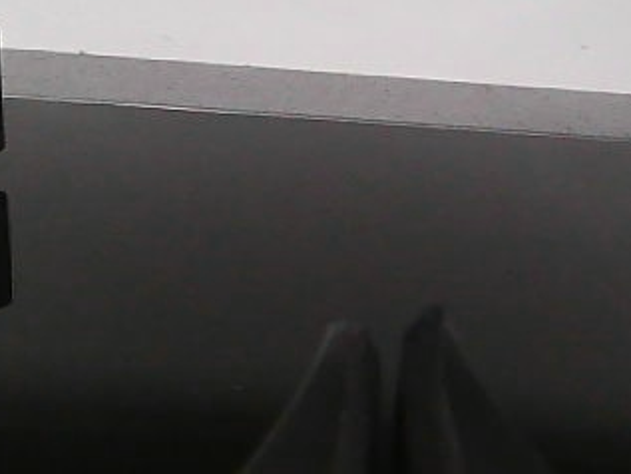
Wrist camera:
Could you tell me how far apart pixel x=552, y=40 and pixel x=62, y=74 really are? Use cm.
About 26.8 centimetres.
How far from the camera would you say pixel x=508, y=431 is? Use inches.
About 3.6 inches.
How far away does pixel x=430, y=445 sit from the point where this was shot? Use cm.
About 9.1 centimetres.
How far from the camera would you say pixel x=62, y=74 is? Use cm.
About 52.4 centimetres.
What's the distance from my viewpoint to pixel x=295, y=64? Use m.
About 0.553 metres.
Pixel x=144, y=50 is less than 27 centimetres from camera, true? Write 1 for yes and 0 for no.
0
